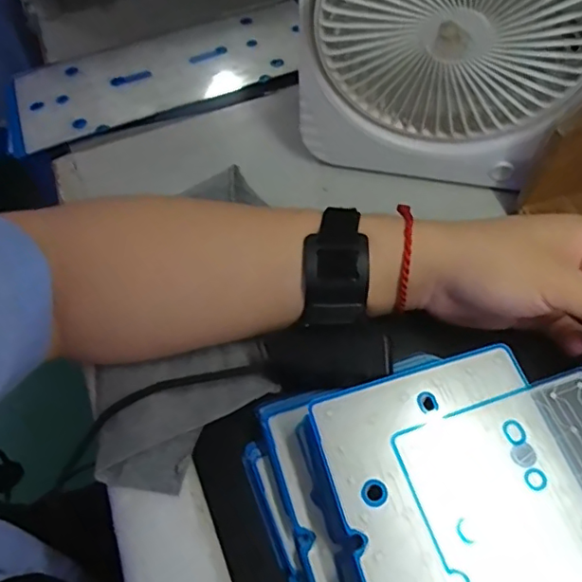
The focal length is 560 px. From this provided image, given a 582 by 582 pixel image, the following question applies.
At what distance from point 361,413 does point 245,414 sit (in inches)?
3.34

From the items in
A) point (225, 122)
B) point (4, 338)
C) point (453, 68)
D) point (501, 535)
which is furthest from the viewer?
point (225, 122)

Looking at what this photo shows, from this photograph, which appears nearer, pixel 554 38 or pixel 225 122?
pixel 554 38

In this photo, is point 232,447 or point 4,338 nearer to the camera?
point 4,338

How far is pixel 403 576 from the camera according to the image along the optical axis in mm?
247

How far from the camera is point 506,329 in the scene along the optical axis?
354 millimetres

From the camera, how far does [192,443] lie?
1.094 feet

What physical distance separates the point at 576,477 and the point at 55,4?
2.124 feet

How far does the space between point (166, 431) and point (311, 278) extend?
0.126 meters

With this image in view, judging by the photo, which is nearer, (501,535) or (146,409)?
(501,535)

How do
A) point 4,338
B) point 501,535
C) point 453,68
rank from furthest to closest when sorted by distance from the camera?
point 453,68, point 4,338, point 501,535

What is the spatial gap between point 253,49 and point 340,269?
12.45 inches

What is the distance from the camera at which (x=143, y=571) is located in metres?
0.306

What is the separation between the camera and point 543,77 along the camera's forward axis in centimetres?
35.2

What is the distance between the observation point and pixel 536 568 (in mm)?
246

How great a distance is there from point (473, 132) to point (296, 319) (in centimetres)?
19.0

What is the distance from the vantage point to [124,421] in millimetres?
341

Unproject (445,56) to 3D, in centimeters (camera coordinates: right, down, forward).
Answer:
(9.7, -14.6, 35.2)

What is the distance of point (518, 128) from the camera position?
1.259 feet

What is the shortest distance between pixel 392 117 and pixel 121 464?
0.960ft

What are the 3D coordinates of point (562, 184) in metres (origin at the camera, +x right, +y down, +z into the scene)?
(0.186, -0.073, 0.387)

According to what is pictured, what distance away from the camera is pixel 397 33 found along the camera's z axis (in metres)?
0.345

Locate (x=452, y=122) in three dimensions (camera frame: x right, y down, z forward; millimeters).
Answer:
(113, -117, 394)
